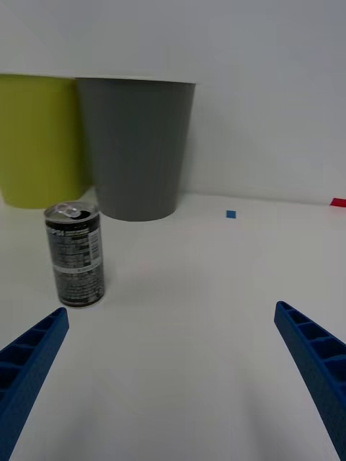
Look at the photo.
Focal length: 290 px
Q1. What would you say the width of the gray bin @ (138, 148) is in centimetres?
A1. 17 cm

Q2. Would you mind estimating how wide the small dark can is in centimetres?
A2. 5 cm

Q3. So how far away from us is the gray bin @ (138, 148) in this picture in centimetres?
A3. 45 cm

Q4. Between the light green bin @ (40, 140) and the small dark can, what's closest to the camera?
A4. the small dark can

